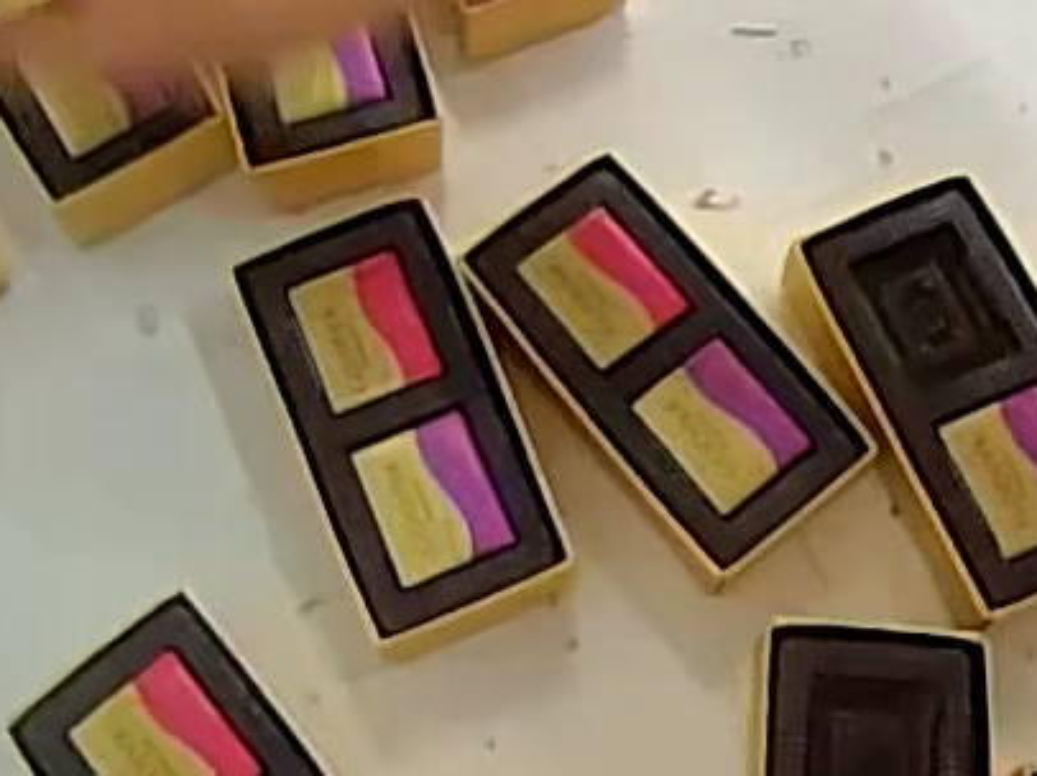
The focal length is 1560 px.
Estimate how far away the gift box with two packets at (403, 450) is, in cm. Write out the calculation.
Edges: (329, 224), (482, 618)
True size ≈ 11.6 cm
Apparent size = √((482 - 329)² + (618 - 224)²) = 423 px
Depth = focal length × true size / apparent size = 1560 × 11.6 / 423 = 42.8 cm
